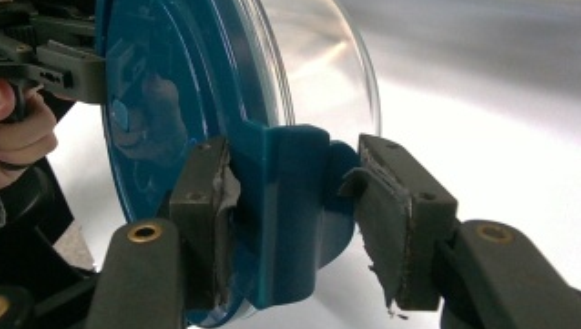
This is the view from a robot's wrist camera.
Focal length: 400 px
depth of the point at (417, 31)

roughly 10.4in

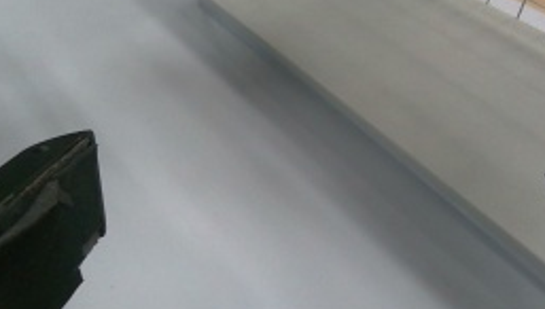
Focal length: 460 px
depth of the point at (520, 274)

roughly 9.3in

